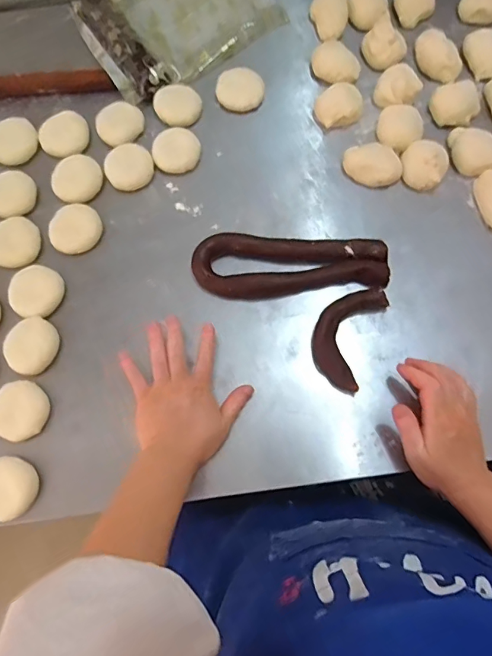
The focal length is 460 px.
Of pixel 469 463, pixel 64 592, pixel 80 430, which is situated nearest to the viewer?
pixel 64 592

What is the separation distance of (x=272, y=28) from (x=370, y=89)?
0.19 metres

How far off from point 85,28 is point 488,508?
840mm

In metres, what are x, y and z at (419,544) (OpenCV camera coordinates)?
(0.164, 0.204, 0.433)

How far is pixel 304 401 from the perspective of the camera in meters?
0.55

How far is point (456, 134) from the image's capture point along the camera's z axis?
0.63m

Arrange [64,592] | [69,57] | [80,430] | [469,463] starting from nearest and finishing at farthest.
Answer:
[64,592], [469,463], [80,430], [69,57]

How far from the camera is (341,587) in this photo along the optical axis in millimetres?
377

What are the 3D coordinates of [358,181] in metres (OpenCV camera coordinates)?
(0.154, -0.199, 0.626)

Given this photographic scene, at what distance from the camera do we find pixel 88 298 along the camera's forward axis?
1.952ft

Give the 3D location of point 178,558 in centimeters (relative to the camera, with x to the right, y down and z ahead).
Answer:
(-8.3, 28.5, 56.9)

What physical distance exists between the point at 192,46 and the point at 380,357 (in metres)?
0.56

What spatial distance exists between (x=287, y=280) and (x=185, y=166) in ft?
0.72

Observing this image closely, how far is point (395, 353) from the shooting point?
56.3 centimetres

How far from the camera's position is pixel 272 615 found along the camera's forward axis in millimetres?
393

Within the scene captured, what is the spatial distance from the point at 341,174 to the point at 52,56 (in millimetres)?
620

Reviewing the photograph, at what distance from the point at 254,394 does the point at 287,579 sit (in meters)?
0.20

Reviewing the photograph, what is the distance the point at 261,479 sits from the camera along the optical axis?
52.8 cm

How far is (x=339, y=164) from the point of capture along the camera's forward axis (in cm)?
63.7

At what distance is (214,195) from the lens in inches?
25.03

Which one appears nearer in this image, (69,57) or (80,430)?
(80,430)

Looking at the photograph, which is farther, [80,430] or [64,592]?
[80,430]

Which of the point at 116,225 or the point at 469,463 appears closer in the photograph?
the point at 469,463
